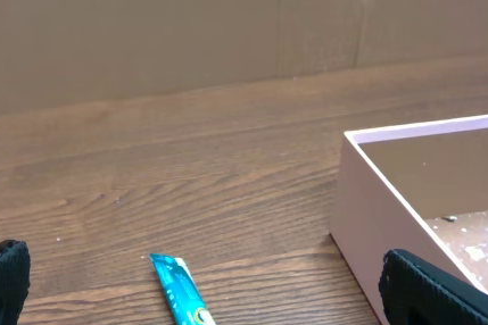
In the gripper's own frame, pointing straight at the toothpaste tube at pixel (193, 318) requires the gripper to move down.
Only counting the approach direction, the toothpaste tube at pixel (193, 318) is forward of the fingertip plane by 4 inches.
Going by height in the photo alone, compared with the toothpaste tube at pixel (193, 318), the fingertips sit higher.
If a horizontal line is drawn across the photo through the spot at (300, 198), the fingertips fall below it.
